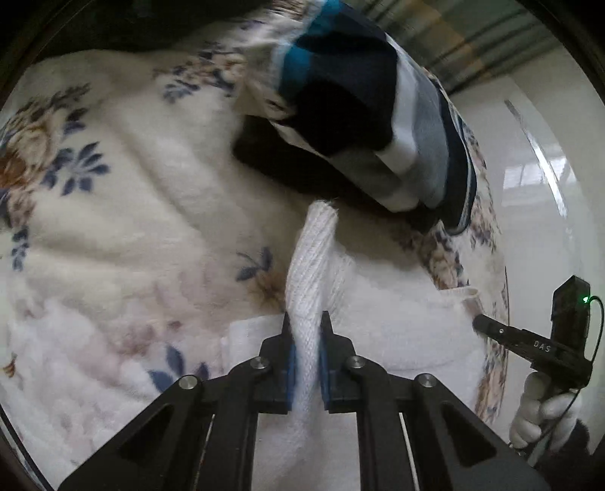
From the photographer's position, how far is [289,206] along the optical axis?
0.210 meters

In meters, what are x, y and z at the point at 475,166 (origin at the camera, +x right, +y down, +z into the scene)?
(0.585, -0.316, 0.582)

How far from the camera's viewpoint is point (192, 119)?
0.172 m

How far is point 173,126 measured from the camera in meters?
0.162

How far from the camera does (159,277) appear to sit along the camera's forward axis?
141 mm

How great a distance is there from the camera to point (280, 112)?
13.1 cm

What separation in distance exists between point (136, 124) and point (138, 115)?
0.042ft

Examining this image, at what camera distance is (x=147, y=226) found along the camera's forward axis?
142 mm

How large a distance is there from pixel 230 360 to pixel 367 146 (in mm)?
180

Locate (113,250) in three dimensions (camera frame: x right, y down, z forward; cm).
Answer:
(-13.7, -0.6, 12.4)

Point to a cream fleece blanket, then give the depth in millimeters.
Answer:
(125, 212), 133 millimeters

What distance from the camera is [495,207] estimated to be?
671mm

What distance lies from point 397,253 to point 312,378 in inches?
8.72

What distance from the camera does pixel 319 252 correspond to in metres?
0.130

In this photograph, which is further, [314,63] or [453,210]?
[453,210]

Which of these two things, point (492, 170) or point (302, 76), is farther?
point (492, 170)

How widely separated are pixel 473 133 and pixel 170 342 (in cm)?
132.4

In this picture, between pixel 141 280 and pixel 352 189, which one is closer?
pixel 141 280
